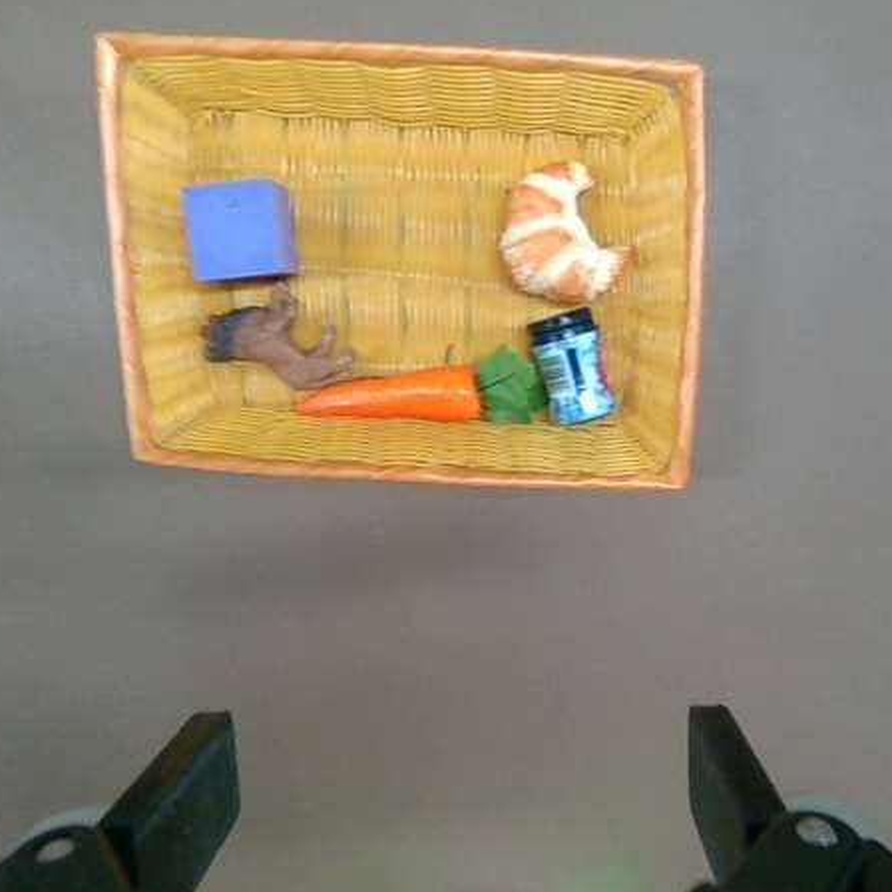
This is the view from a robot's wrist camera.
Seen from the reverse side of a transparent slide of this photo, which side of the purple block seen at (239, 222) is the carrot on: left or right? left
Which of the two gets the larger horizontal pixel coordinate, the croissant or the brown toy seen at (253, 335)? the croissant
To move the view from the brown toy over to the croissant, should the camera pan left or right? right
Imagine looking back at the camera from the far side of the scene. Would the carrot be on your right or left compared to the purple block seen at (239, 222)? left
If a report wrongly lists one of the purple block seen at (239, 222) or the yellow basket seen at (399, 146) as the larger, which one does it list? the purple block
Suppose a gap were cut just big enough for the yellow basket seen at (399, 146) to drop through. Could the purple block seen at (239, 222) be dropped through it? yes
